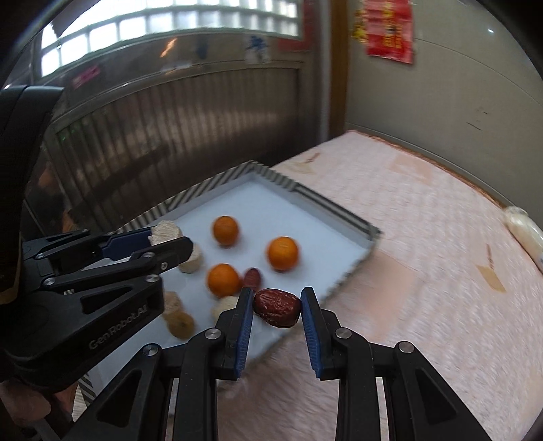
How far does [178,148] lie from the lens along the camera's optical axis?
351 millimetres

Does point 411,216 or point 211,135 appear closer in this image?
point 411,216

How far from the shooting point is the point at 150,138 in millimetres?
297

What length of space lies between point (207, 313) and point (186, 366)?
0.435ft

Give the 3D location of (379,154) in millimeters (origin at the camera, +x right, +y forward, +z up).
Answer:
(259, 427, 209)

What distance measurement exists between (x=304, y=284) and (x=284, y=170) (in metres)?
0.236

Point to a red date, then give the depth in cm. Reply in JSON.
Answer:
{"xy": [277, 307], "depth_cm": 10.7}

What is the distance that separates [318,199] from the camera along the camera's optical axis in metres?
0.248

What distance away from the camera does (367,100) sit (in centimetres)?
56.3

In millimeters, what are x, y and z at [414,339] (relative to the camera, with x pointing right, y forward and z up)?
(135, 150, -93)

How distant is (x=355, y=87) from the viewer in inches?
21.97

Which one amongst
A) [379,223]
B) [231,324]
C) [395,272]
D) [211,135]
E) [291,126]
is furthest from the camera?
[291,126]

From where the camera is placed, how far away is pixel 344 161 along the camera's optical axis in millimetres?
391

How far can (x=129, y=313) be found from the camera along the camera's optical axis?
0.066 metres

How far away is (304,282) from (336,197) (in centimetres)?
15.8

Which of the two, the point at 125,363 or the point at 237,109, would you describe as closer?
the point at 125,363

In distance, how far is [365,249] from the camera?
225 mm

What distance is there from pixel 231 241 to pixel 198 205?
104 millimetres
